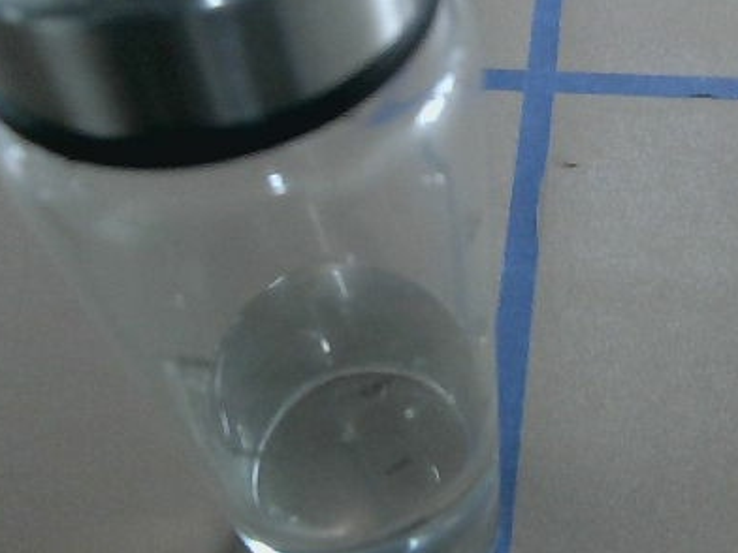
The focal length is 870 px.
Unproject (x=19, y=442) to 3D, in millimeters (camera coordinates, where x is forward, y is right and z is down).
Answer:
(238, -93, 44)

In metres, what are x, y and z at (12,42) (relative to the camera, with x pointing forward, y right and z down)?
(0.088, -0.036, -0.024)

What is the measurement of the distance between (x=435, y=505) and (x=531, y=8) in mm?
213

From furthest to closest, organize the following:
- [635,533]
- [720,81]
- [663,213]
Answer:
[720,81] > [663,213] > [635,533]

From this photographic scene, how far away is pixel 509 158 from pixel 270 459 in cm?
15.3

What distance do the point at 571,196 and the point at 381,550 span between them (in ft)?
0.456

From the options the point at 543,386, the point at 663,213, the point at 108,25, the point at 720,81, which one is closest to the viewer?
the point at 108,25

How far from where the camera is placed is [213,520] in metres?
0.219

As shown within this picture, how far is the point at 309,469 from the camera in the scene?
0.151 meters

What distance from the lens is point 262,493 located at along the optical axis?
0.504 ft

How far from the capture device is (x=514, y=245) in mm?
255

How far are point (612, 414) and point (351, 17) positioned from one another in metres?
0.128

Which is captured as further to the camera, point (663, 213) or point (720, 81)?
point (720, 81)

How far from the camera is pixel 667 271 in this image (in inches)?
9.60

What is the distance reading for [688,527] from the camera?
20.4 cm

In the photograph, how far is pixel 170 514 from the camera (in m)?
0.222

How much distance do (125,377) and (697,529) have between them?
153mm

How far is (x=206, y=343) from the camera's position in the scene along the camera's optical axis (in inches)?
6.60

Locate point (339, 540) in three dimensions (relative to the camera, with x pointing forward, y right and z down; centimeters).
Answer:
(15.7, -0.5, 4.7)

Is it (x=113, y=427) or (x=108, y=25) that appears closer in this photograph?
(x=108, y=25)

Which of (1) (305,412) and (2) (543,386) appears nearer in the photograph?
(1) (305,412)

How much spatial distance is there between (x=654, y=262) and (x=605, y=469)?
0.065m

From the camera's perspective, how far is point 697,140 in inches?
10.62
